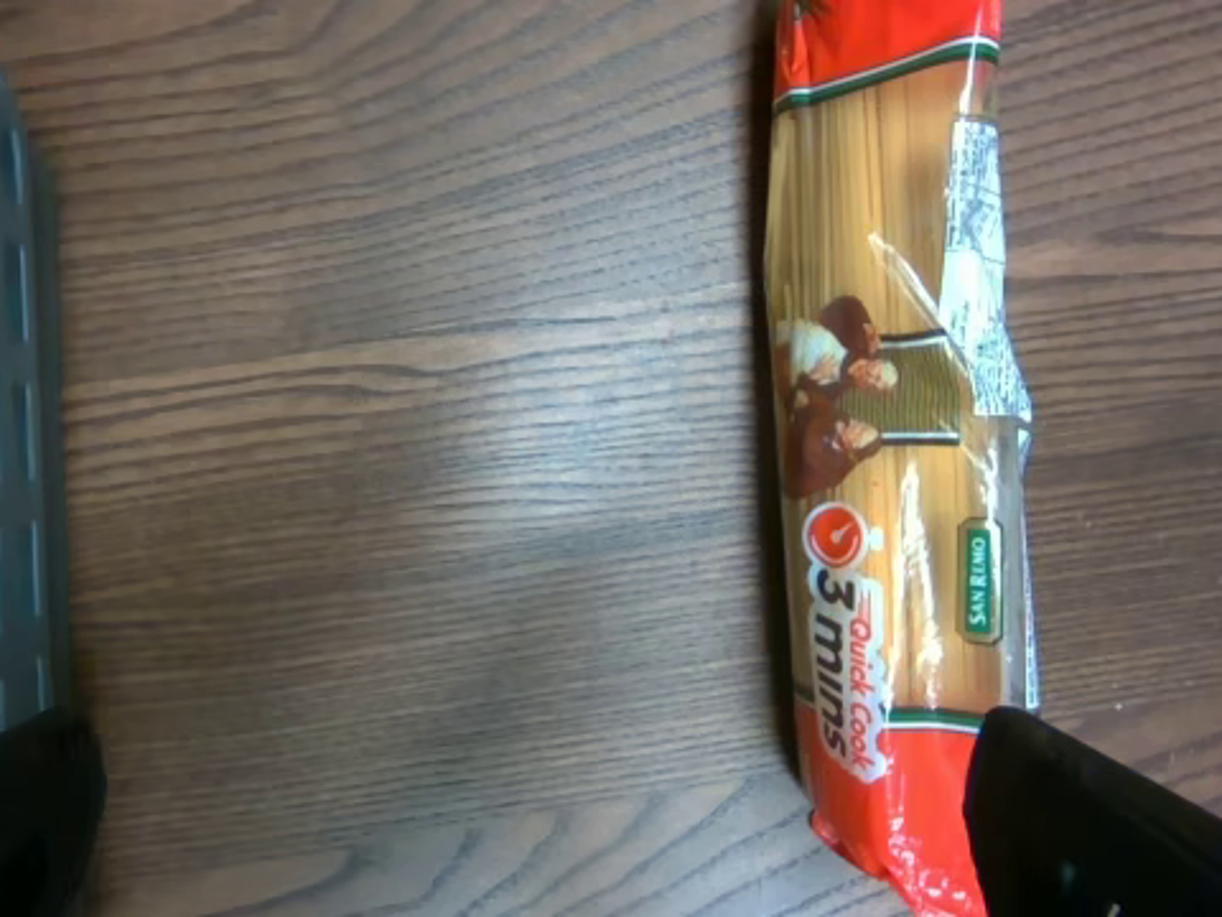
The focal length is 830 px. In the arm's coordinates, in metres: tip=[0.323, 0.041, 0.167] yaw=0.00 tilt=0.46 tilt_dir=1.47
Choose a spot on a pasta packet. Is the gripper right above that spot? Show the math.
Pasta packet: at (905, 406)
Where the gripper would land: (491, 567)
Error right in the picture ≈ 0.111 m
Error up in the picture ≈ 0.050 m
Picture right, in the arm's axes = (cos(yaw), sin(yaw)) = (cos(0.00), sin(0.00)) = (1.000, 0.000)
Picture up, in the arm's axes = (-sin(yaw), cos(yaw)) = (0.000, 1.000)
Move = error right × picture right + error up × picture up = 0.111 × (1.000, 0.000) + 0.050 × (0.000, 1.000) = (0.111, 0.050) m
Target = tip + move = (0.323, 0.041) + (0.111, 0.050) = (0.434, 0.091) m
Distance to move = √(0.111² + 0.050²) = 0.122 m
Lined up (within 0.02 m)? 0.122 ≥ 0.02, so no
